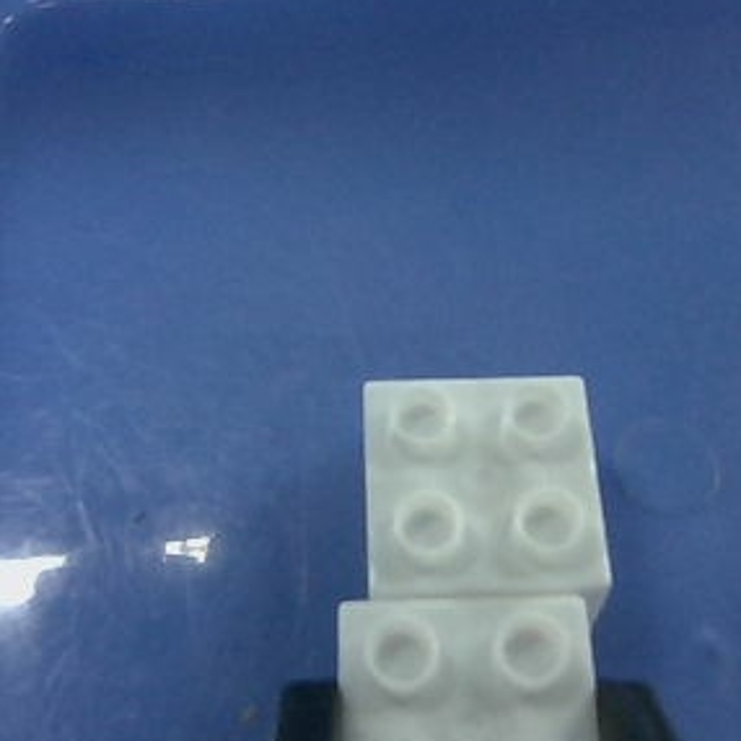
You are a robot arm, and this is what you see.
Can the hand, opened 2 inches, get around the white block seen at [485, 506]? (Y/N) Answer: Y
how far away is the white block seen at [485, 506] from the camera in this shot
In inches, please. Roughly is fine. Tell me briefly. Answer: In this image, the depth of the white block seen at [485, 506] is roughly 6 inches.
